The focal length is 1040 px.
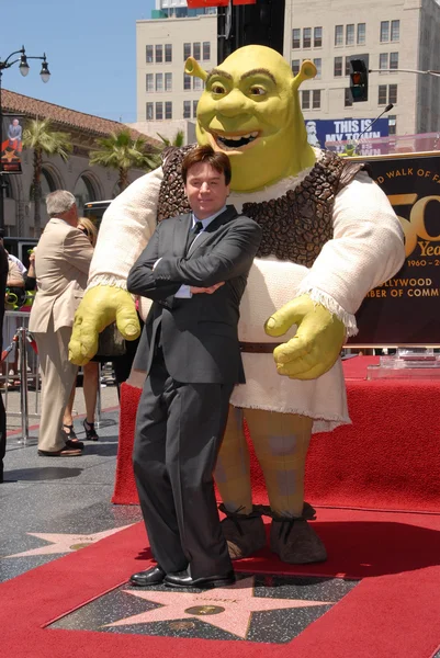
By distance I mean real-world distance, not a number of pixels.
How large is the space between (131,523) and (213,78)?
2.22m

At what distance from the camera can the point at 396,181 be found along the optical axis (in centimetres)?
653

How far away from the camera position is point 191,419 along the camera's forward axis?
377cm

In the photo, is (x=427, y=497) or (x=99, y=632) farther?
(x=427, y=497)

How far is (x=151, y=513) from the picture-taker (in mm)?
3896

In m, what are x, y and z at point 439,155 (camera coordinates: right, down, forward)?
(1.36, -1.07, 6.39)

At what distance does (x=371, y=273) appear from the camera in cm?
401

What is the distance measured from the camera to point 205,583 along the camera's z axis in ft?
12.6

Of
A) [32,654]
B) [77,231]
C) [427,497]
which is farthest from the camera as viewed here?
[77,231]

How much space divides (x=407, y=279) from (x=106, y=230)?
2845 mm

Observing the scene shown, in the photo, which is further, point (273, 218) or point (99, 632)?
point (273, 218)

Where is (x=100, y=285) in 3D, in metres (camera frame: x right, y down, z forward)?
(-0.48, -0.18, 4.20)

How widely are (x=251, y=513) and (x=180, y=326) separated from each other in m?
1.02

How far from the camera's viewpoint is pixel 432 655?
3076mm

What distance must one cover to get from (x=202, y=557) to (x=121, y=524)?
53.7 inches

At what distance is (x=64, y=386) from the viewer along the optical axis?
7316 millimetres

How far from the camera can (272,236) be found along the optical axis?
13.8 ft

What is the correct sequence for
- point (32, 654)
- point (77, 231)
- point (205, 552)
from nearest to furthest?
point (32, 654) < point (205, 552) < point (77, 231)

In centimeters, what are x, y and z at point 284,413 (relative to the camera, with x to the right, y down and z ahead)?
(26, 34, 414)

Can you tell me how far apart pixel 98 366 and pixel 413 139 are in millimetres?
3013

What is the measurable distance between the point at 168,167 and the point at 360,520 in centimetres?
196

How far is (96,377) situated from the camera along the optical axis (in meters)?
7.86

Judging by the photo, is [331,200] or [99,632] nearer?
[99,632]
